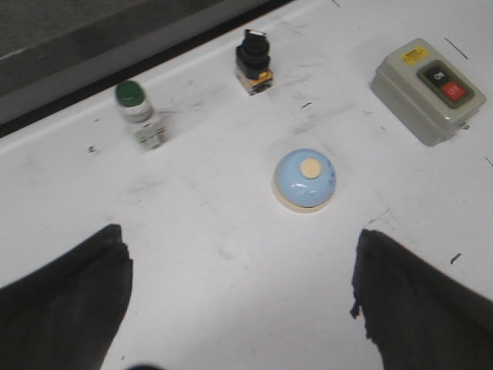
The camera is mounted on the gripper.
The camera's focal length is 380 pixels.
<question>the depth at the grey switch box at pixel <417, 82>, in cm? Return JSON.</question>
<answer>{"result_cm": 37.7}</answer>
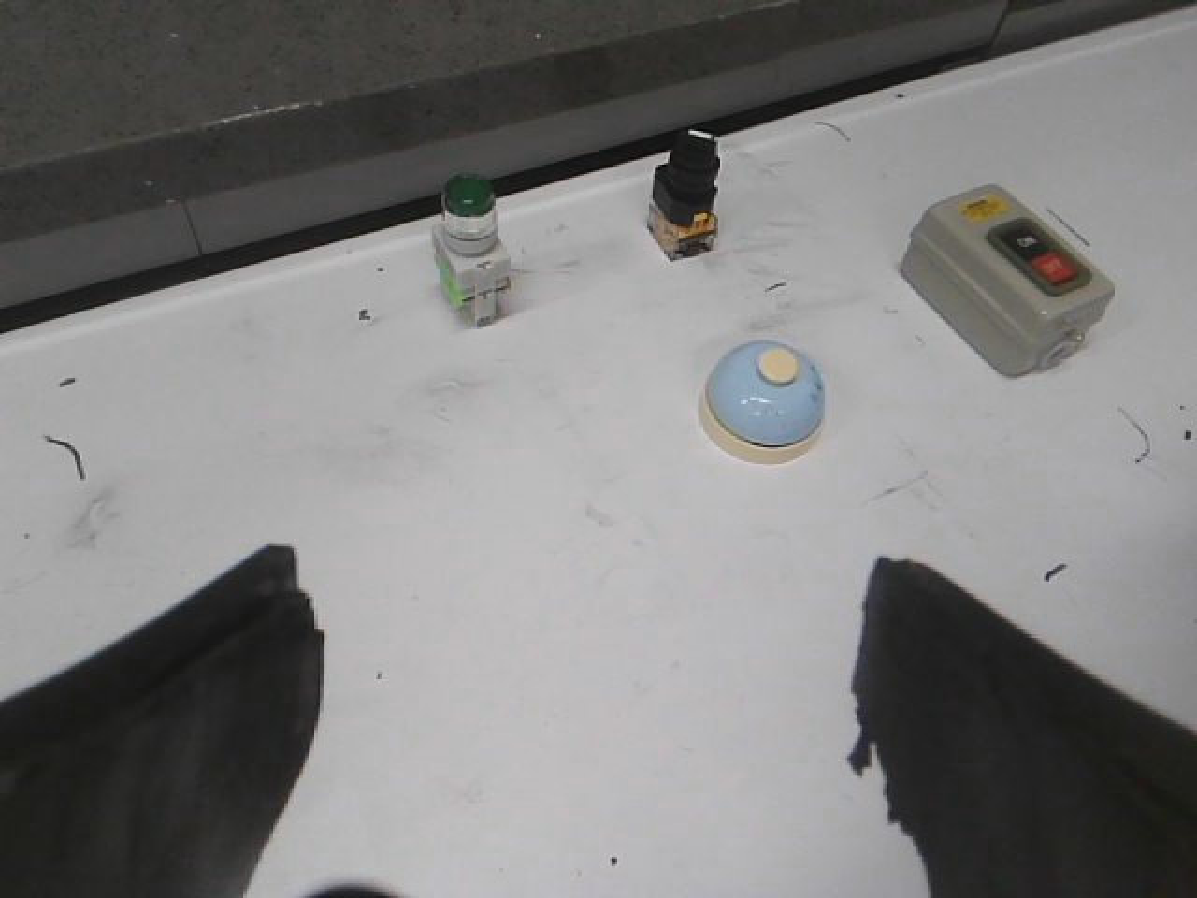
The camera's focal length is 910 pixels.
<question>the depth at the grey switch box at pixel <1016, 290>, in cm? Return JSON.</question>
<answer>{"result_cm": 47.8}</answer>
